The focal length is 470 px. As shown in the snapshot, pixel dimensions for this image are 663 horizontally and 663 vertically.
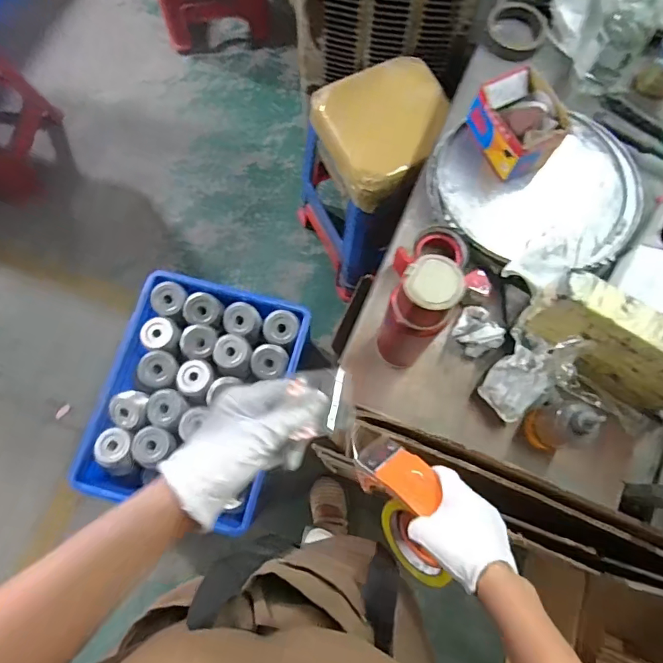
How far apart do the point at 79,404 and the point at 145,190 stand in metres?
0.754

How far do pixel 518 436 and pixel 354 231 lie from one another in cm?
66.8

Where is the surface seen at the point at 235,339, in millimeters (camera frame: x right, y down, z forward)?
(-239, 19, 1169)

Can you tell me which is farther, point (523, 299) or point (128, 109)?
point (128, 109)

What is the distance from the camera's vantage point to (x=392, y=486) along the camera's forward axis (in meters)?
0.540

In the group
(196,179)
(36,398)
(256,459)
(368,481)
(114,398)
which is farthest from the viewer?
(196,179)

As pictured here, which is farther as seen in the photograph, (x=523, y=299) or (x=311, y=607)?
(x=523, y=299)

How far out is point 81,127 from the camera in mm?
1702

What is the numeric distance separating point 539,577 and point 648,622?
21.1 cm

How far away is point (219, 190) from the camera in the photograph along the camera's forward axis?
1660mm

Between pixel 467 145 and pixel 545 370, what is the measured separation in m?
0.402

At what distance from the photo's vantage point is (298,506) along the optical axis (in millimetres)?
1332

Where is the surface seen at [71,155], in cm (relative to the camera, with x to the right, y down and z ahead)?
(-90.5, -61.2, 164.1)

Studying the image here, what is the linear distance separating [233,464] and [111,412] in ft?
3.015

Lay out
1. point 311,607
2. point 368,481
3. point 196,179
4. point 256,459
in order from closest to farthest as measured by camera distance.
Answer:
point 256,459 → point 311,607 → point 368,481 → point 196,179

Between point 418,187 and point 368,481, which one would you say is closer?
point 368,481

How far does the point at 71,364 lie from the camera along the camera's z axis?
1.461 metres

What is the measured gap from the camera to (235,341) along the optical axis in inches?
45.90

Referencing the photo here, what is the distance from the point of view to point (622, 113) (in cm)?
88.3

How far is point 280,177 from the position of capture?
1.698m

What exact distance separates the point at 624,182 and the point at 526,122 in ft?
0.694

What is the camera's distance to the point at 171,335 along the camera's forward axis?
1160 millimetres

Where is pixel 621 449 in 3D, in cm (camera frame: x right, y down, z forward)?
(42.2, 17.2, 68.6)
